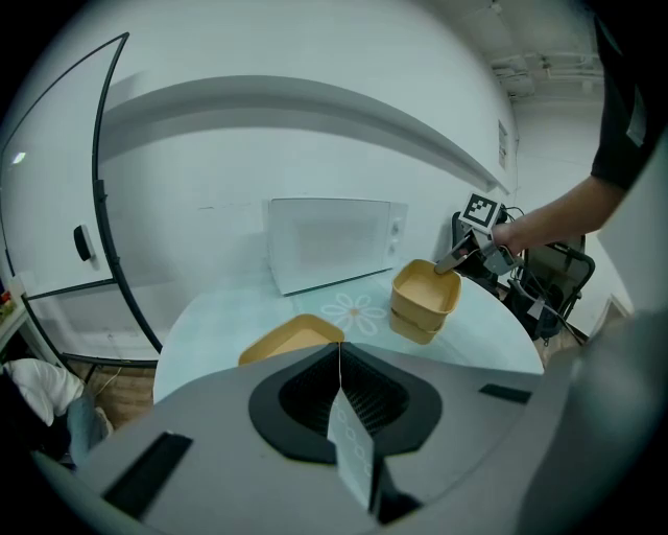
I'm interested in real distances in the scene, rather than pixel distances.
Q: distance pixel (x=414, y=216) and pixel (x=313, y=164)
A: Straight line: 30.1 inches.
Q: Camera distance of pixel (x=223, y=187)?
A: Looks like 21.8 inches.
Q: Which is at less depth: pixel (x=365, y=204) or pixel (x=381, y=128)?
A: Pixel (x=365, y=204), it seems.
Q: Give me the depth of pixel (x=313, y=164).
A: Maybe 26.0 inches.
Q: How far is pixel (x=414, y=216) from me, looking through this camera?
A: Looks like 40.2 inches.
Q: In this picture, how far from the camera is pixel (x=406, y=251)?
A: Pixel (x=406, y=251) sits about 43.8 inches away.
